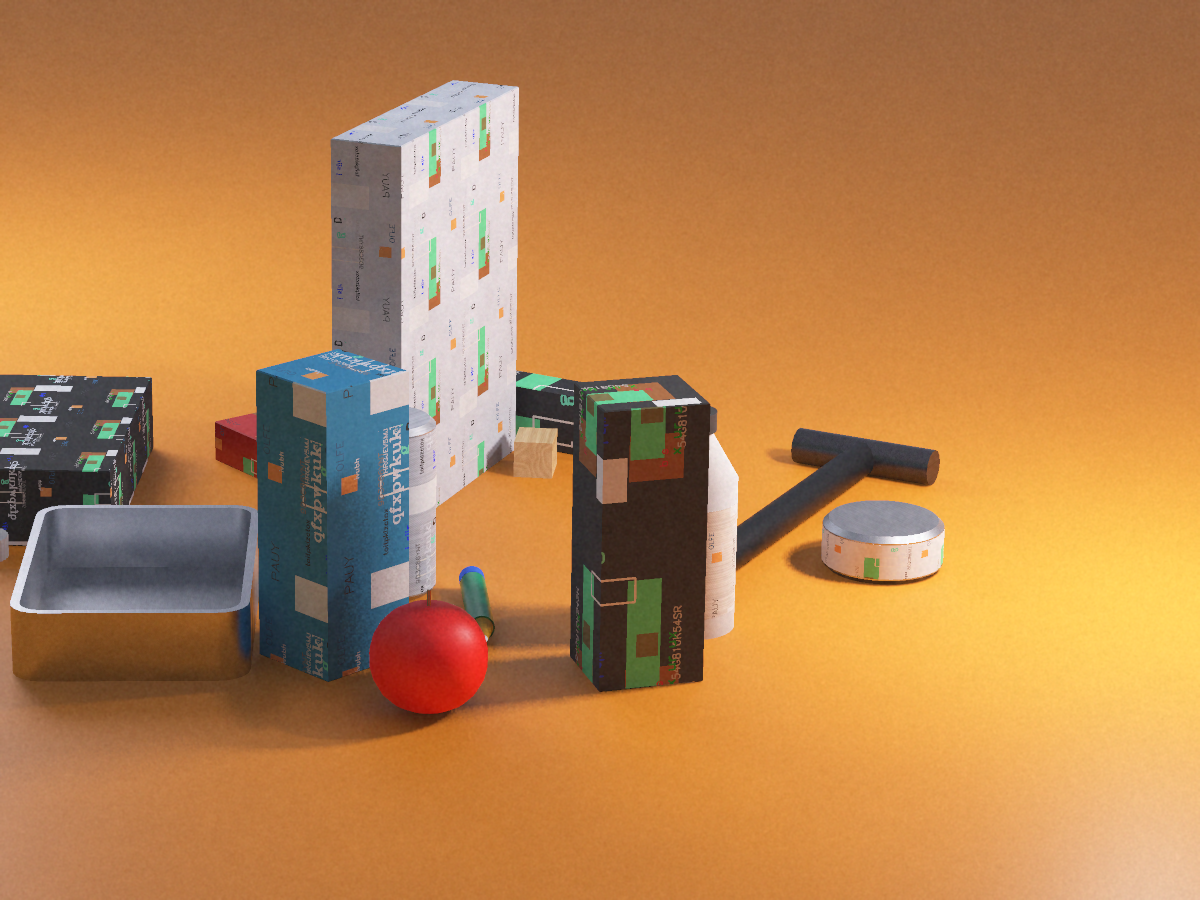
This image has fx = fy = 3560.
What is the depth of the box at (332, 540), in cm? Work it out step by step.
Physical size ≈ 21.1 cm
Endpoints: (332, 350), (332, 680)
Size in pixels = 680 − 350 = 330 px
Depth = focal length × physical size / size in pixels = 3560 × 21.1 / 330 = 227.6 cm
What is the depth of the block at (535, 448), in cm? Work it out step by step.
Physical size ≈ 3.8 cm
Endpoints: (535, 428), (535, 477)
Size in pixels = 477 − 428 = 49 px
Depth = focal length × physical size / size in pixels = 3560 × 3.8 / 49 = 276.1 cm
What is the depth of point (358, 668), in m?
2.289
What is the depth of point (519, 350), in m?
2.982
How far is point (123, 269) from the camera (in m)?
3.203
